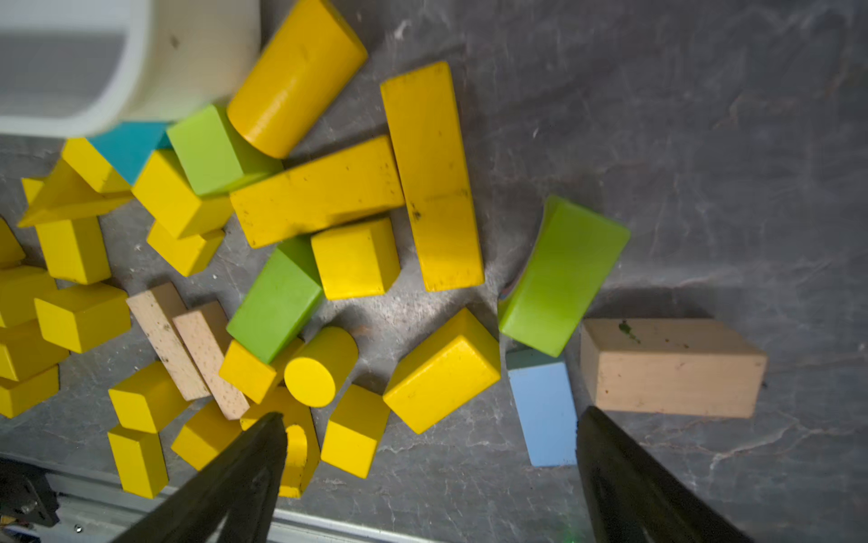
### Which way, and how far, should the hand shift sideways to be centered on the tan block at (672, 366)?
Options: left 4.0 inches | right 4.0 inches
right 4.0 inches

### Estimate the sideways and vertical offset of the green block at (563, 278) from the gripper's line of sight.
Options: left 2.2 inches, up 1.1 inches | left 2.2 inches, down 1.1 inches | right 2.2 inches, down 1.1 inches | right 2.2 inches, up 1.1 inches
right 2.2 inches, up 1.1 inches

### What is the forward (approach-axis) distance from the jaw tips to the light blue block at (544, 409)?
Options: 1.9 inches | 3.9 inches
1.9 inches

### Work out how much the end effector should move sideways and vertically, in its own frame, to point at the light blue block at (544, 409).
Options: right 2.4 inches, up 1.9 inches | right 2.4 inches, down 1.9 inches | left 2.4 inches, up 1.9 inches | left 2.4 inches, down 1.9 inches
right 2.4 inches, down 1.9 inches

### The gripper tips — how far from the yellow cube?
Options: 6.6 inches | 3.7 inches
3.7 inches

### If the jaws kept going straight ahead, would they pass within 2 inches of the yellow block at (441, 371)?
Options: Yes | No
Yes

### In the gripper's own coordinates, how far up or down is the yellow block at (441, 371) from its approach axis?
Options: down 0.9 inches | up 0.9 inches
down 0.9 inches

